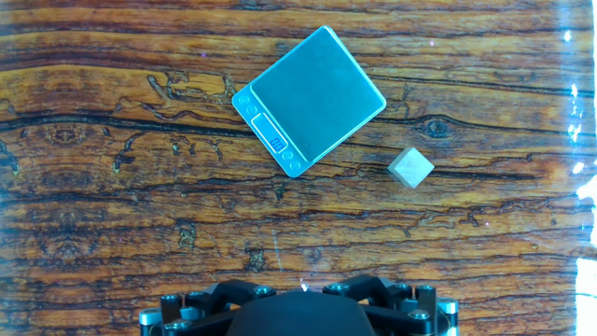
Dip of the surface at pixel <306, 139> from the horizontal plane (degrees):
1
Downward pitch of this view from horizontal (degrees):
89
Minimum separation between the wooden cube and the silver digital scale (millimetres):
45
